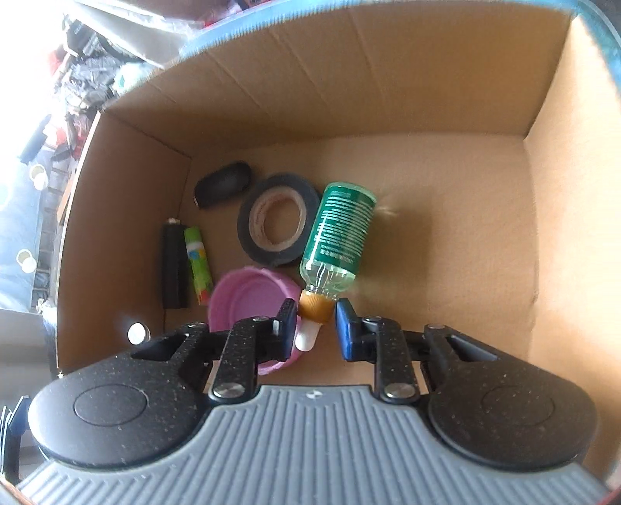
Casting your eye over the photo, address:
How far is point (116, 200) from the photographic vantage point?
190 millimetres

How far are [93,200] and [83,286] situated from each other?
0.214ft

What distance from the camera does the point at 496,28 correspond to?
0.090 metres

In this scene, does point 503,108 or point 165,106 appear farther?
point 165,106

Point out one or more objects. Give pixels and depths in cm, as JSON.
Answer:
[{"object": "bottle", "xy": [337, 237], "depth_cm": 15.7}, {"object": "box", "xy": [368, 89], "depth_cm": 16.2}, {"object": "black case", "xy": [223, 185], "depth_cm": 24.1}, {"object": "green tube", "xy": [198, 264], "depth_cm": 22.2}, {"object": "black tube", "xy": [174, 269], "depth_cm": 23.0}, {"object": "pink lid", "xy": [248, 295], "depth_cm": 20.3}]

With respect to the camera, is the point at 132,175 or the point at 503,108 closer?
the point at 503,108

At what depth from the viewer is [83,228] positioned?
0.537 ft

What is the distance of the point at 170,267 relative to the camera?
0.230 meters

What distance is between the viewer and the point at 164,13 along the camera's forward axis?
749 mm

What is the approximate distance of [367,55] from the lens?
133 mm

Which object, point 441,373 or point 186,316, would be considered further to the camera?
point 186,316

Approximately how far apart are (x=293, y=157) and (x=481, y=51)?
0.162 metres

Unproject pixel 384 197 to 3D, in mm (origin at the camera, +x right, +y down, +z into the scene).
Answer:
(49, -28, 196)

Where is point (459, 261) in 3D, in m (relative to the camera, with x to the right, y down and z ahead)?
(0.093, 0.015, 0.171)

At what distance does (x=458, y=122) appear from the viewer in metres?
0.175

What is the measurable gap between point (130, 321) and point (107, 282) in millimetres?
42

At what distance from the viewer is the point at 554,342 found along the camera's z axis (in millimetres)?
118

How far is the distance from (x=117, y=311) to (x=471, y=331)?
26.2 centimetres
